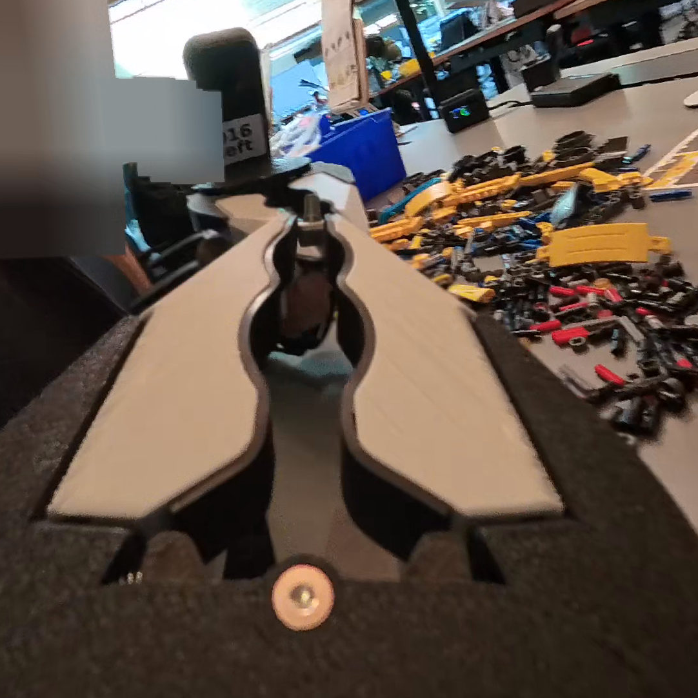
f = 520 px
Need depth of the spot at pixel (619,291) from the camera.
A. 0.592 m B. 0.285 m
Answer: B. 0.285 m
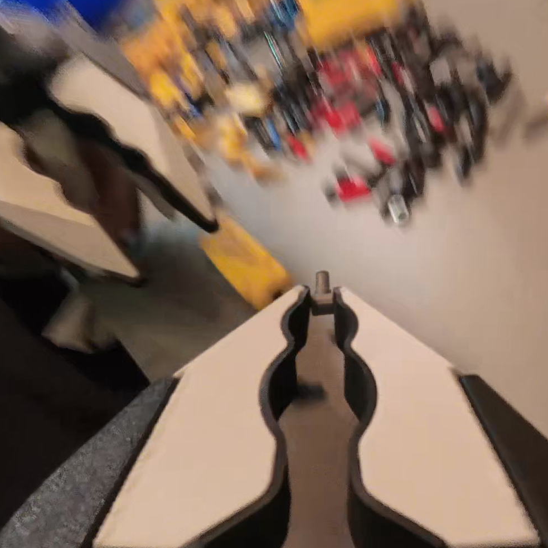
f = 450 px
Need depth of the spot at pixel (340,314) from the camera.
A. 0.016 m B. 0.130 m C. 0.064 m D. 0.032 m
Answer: B. 0.130 m
